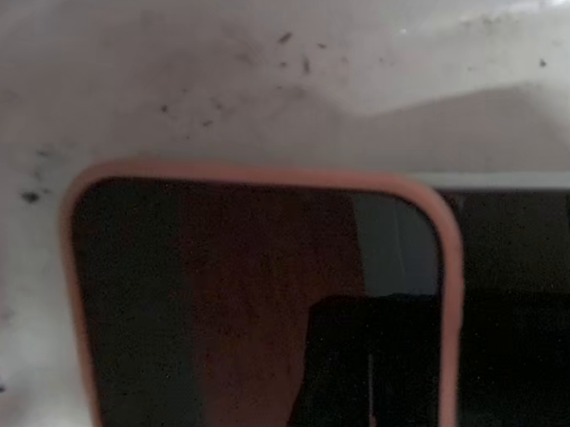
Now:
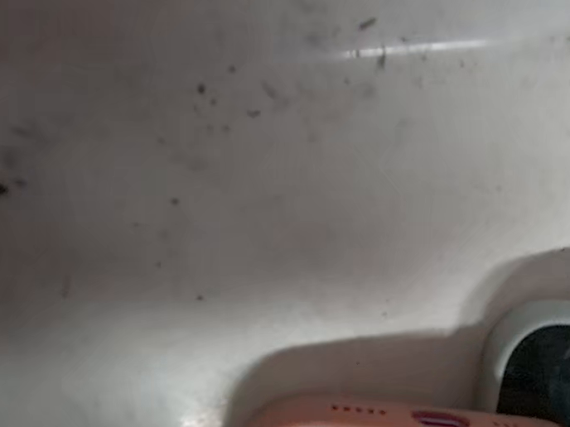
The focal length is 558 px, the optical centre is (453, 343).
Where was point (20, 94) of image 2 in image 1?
[39, 126]
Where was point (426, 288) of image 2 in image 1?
hidden
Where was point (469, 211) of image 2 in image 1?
hidden
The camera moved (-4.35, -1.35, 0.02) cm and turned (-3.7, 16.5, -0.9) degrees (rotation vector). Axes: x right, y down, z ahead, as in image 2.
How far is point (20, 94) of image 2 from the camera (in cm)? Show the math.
Same point in image 1: (39, 126)
Lens distortion: small, but non-square pixels can throw off triangulation
Depth ≈ 7.3 cm
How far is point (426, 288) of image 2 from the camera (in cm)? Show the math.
Same point in image 1: hidden, so can't triangulate
Depth ≈ 11.2 cm
